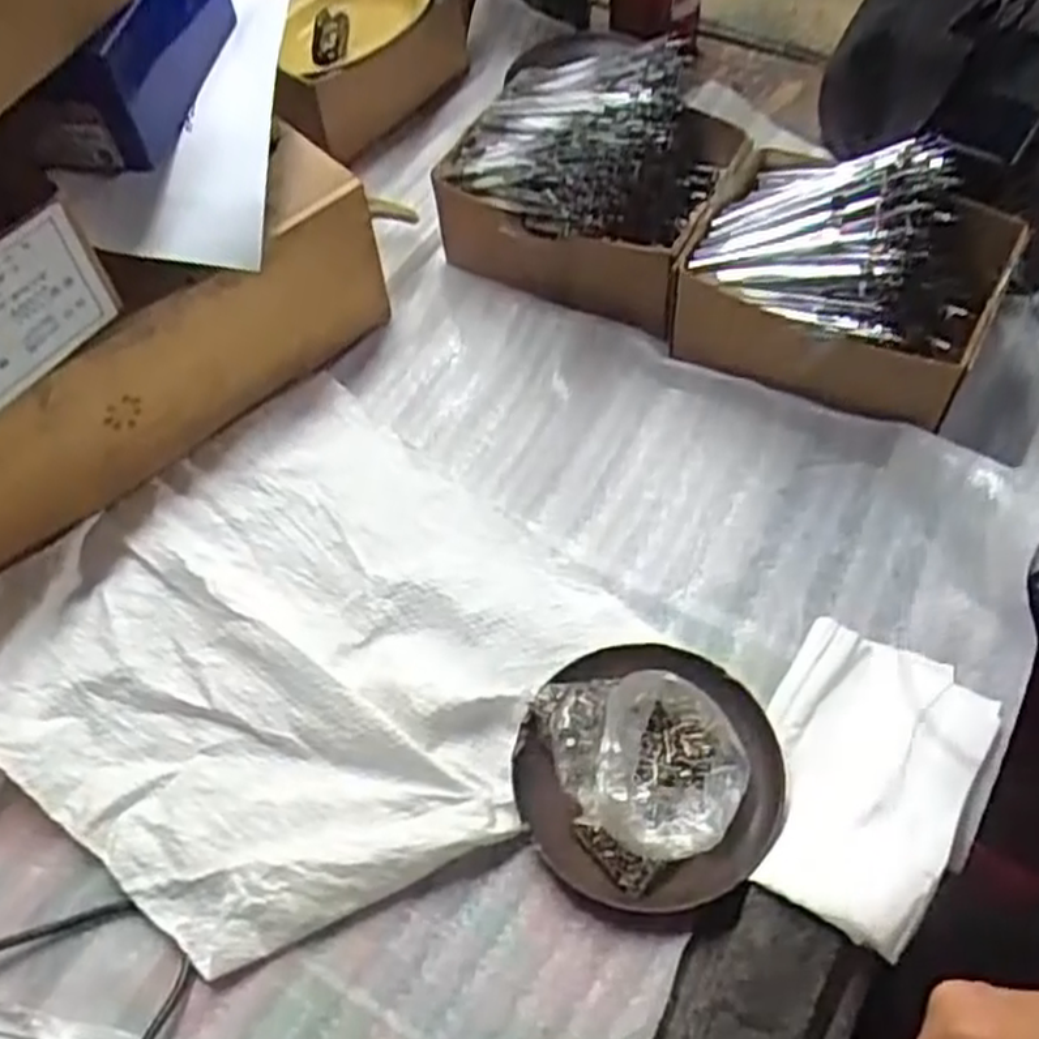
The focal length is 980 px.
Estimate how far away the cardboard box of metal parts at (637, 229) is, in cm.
60.3
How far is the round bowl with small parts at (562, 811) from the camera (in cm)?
43.3
